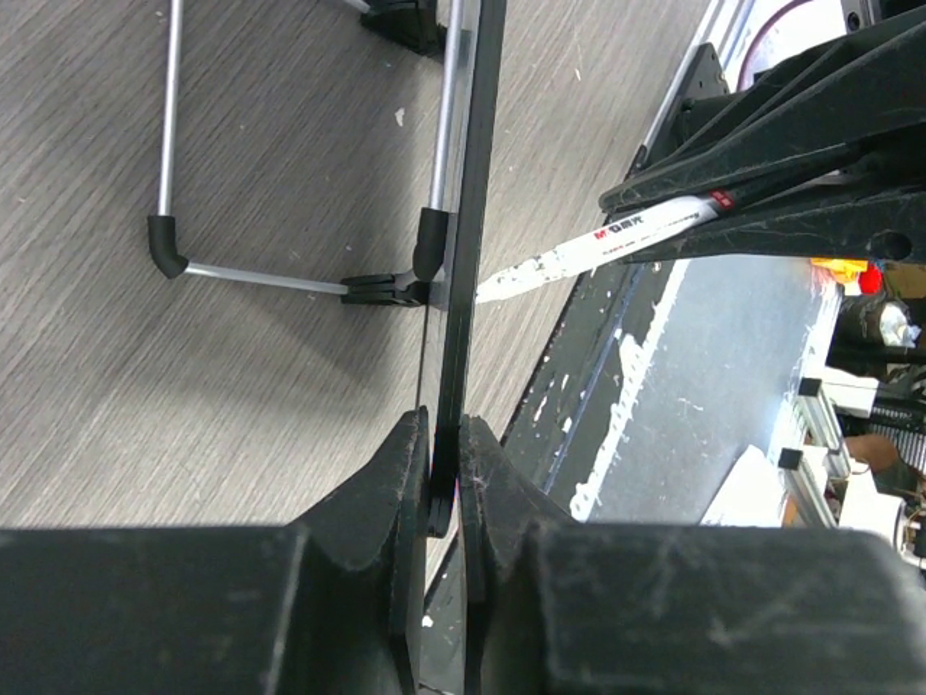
The gripper's remaining advance to be level with the white marker is 6.4 cm.
Seen from the wrist camera, the white marker is offset from the fingertips by 6.2 cm right.
